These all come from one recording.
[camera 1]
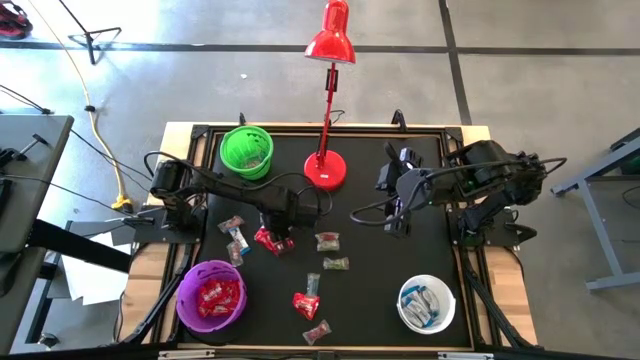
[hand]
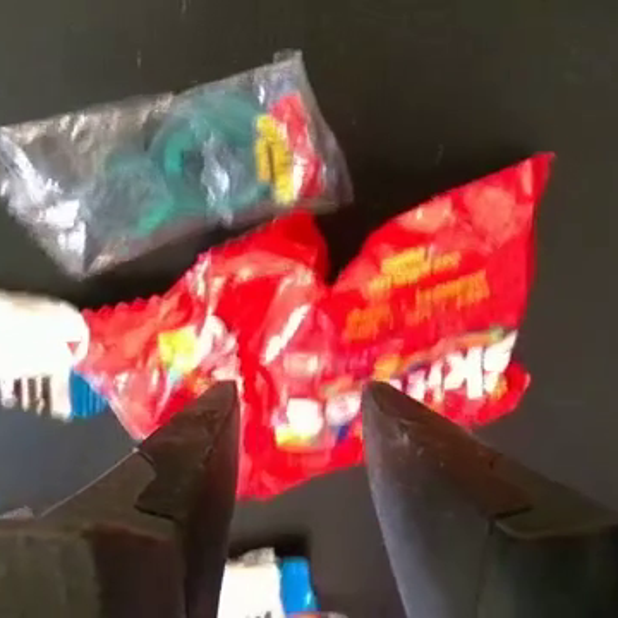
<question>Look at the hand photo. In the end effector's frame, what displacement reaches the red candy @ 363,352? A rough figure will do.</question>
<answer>Go 13 mm to the right, 7 mm up and 13 mm forward.</answer>
